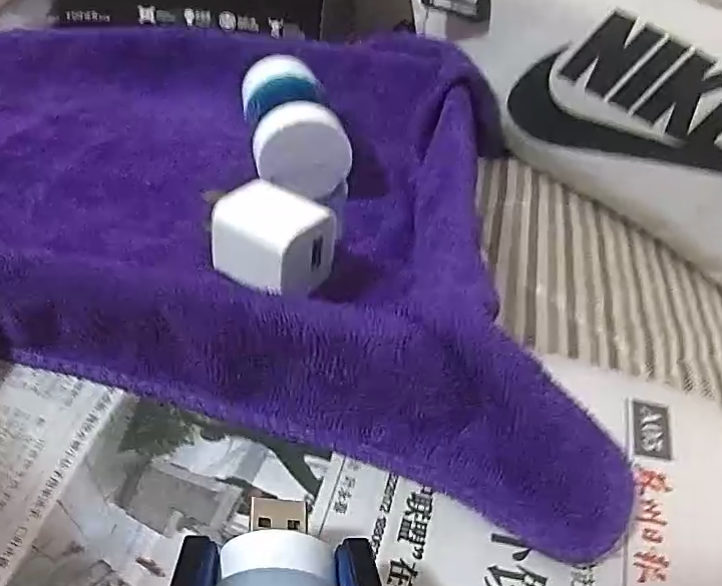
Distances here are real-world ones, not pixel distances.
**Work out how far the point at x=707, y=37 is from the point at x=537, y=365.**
184 millimeters

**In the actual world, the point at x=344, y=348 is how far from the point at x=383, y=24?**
390 millimeters

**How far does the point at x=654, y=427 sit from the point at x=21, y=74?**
354 millimeters

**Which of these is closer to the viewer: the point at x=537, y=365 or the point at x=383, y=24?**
the point at x=537, y=365

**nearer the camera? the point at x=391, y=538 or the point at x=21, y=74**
the point at x=391, y=538

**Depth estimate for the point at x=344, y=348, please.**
137 millimeters

